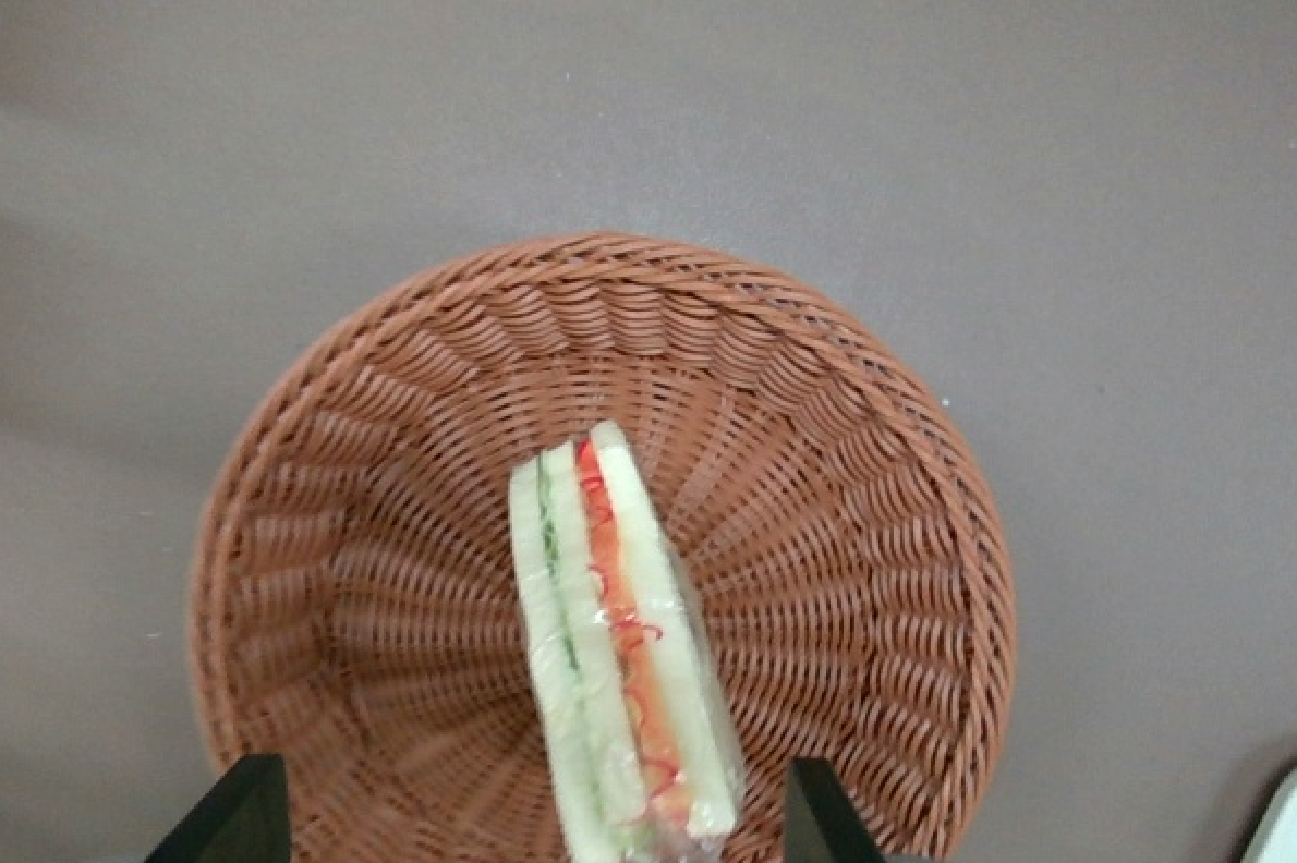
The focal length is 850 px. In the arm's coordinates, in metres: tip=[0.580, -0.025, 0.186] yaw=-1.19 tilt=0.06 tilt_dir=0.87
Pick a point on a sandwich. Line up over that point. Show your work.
Sandwich: at (611, 641)
Going straight down, the gripper lands at: (572, 637)
Gap right in the image: about 0.012 m
Gap up in the image: about 0.000 m
Image right, in the arm's axes = (cos(yaw), sin(yaw)) = (cos(-1.19), sin(-1.19)) = (0.372, -0.928)
Image up, in the arm's axes = (-sin(yaw), cos(yaw)) = (0.928, 0.372)
Move = gap right * image right + gap up * image up = 0.012 * (0.372, -0.928) + 0.000 * (0.928, 0.372) = (0.004, -0.011) m
Target = tip + move = (0.580, -0.025) + (0.004, -0.011) = (0.584, -0.036) m
Distance to move = sqrt(0.004^2 + (-0.011)^2) = 0.012 m
Lined up before moving (within 0.02 m)? 0.012 < 0.02, so yes
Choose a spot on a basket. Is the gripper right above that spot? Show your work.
Basket: at (818, 467)
Going straight down, the gripper lands at: (572, 637)
Gap right in the image: about 0.091 m
Gap up in the image: about 0.045 m
Image right, in the arm's axes = (cos(yaw), sin(yaw)) = (cos(-1.19), sin(-1.19)) = (0.372, -0.928)
Image up, in the arm's axes = (-sin(yaw), cos(yaw)) = (0.928, 0.372)
Move = gap right * image right + gap up * image up = 0.091 * (0.372, -0.928) + 0.045 * (0.928, 0.372) = (0.076, -0.068) m
Target = tip + move = (0.580, -0.025) + (0.076, -0.068) = (0.656, -0.093) m
Distance to move = sqrt(0.076^2 + (-0.068)^2) = 0.102 m
Lined up (within 0.02 m)? 0.102 >= 0.02, so no
